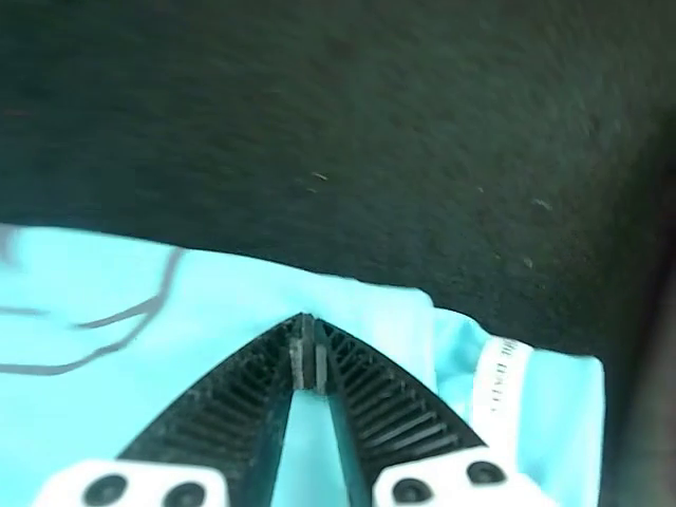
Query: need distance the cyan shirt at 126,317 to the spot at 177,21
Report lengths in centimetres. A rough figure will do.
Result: approx. 8 cm
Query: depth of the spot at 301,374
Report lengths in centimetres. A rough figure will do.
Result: approx. 12 cm
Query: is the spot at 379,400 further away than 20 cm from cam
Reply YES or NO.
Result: NO
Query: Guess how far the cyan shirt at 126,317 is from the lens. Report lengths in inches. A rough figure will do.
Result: approx. 5 in
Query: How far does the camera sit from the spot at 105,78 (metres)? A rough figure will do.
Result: approx. 0.13 m
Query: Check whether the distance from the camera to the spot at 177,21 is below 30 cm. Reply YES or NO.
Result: YES
